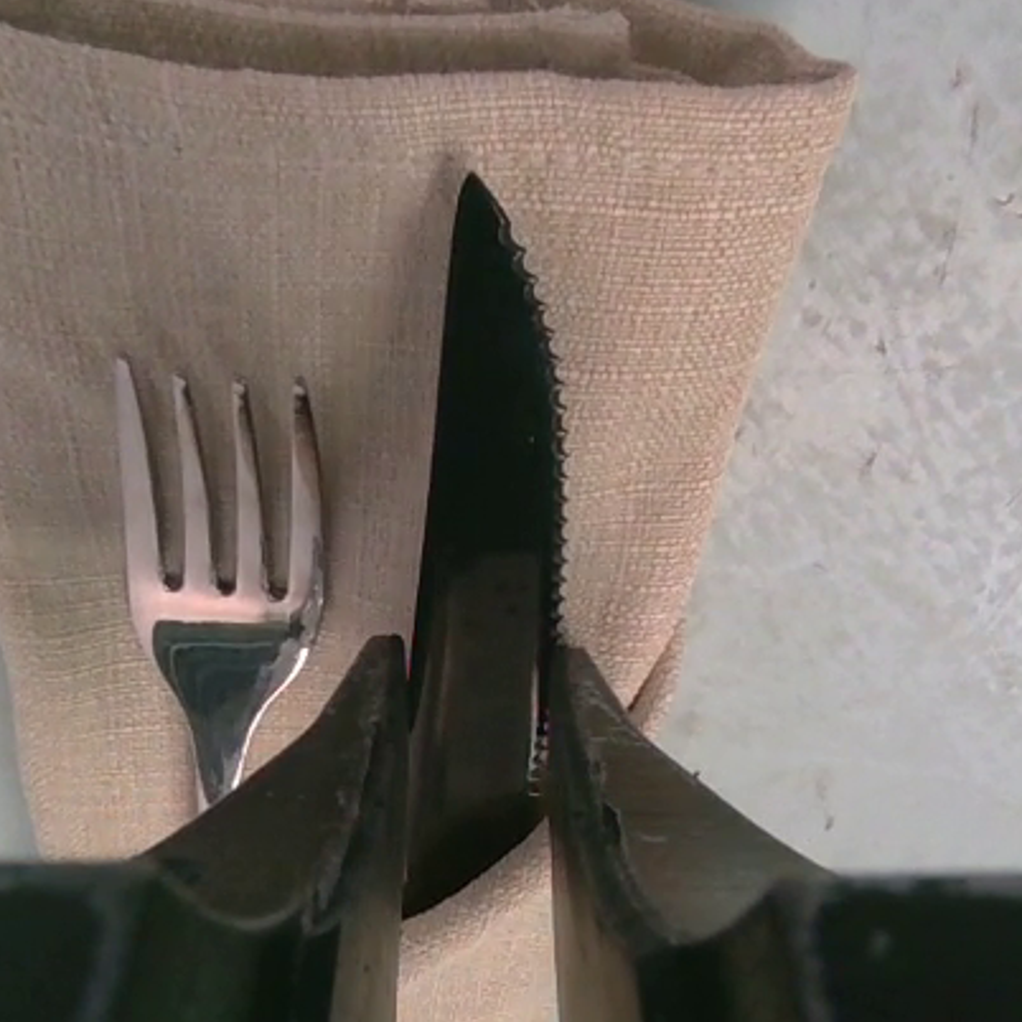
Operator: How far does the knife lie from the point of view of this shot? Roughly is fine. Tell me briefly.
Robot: It's roughly 132 millimeters from the lens.
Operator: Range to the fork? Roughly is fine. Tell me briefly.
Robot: Its depth is about 150 millimeters.
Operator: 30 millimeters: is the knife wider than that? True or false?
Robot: false
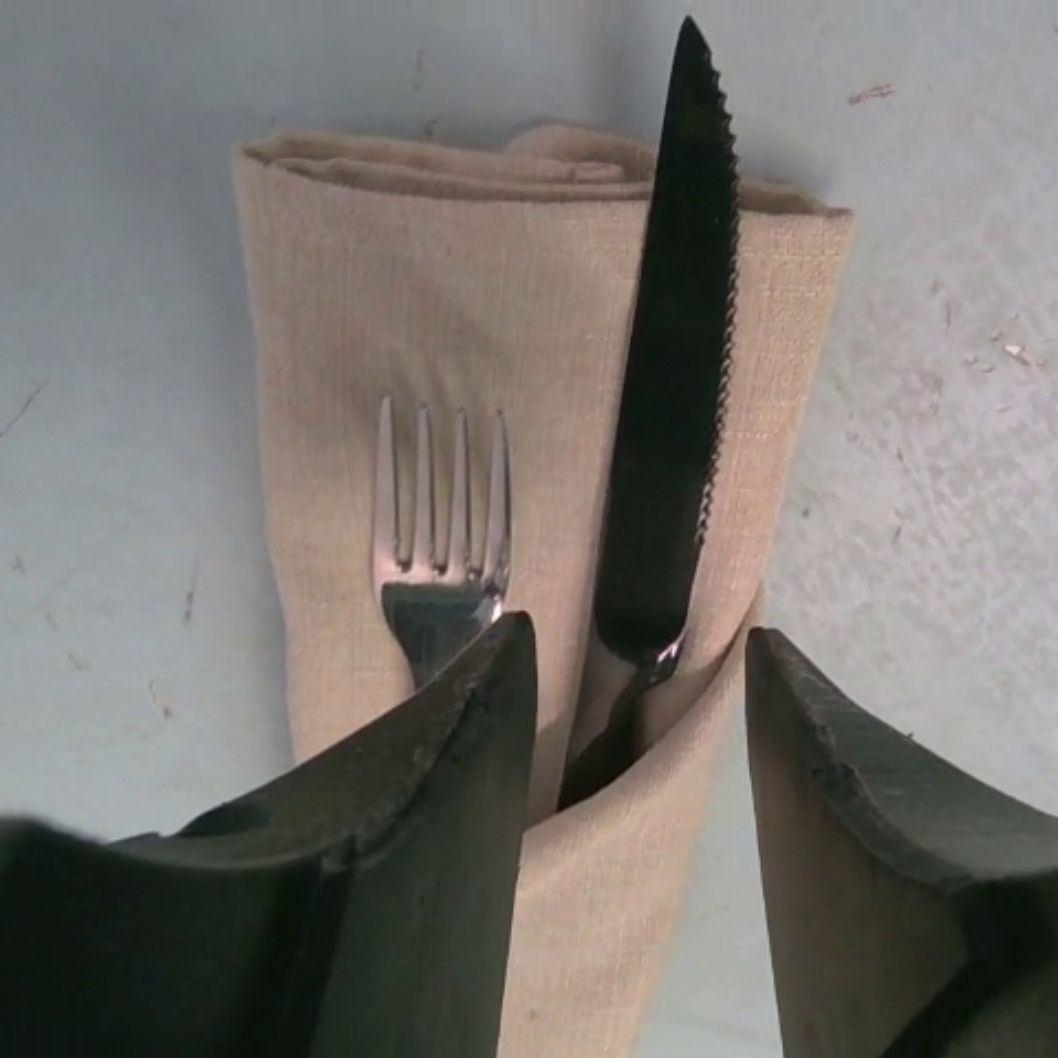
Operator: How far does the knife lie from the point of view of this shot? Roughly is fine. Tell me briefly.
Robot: It's roughly 165 millimeters from the lens.
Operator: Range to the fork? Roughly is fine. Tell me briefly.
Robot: Its depth is about 184 millimeters.
